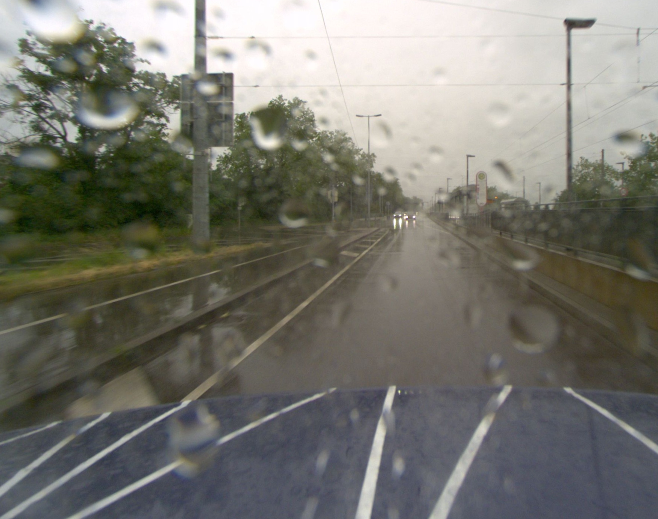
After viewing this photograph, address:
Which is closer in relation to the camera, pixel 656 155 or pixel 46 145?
pixel 46 145

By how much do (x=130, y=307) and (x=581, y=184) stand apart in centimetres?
6381

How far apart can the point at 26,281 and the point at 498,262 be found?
11101 millimetres

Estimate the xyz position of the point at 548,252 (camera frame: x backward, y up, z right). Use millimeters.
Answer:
(-6521, 95, 4628)

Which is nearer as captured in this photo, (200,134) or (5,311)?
(5,311)

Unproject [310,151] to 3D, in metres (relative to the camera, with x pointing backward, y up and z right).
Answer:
(-39.02, 12.43, -1.83)

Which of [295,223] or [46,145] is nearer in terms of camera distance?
[46,145]

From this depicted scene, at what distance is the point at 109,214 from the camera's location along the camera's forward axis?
77.9 feet

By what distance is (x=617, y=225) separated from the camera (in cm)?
403

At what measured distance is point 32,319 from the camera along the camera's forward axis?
6.15m

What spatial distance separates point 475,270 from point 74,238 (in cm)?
2111

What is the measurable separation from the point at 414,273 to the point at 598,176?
193 feet

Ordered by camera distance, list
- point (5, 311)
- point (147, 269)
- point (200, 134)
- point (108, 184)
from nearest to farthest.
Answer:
point (5, 311) < point (147, 269) < point (200, 134) < point (108, 184)

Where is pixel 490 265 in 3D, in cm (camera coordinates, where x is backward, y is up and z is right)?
(-928, -20, 468)

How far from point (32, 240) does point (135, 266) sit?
1247 centimetres

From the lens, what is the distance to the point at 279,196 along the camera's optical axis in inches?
1729

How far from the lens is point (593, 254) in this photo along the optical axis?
4742 millimetres

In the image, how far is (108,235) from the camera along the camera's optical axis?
2218 centimetres

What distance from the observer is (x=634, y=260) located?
3.74 meters

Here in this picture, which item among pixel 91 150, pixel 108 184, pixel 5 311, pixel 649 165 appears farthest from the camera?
pixel 649 165

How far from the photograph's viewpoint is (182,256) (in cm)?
1264

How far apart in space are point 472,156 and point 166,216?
22.2 m

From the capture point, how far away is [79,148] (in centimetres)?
2086
